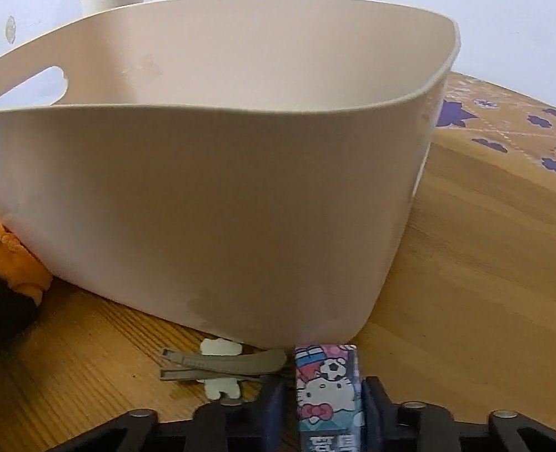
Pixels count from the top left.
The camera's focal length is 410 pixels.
### How far into the scene is the worktop near x=550, y=290, counting from the camera? No need to be exact. Say it as you would aloud.
twenty centimetres

### Please tell me the depth of the small carton near x=331, y=402 as seen from the camera. No need to be exact. Say it as you would aloud.
eleven centimetres

### If you measured straight from the worktop near x=550, y=290 to the small carton near x=331, y=402 with a ruler, what would you get? No need to be exact. Say it as you would aloud.
sixteen centimetres

### Depth check: is point x=524, y=129 in front of point x=60, y=250 from the camera's point of view? Reply YES or NO.
NO

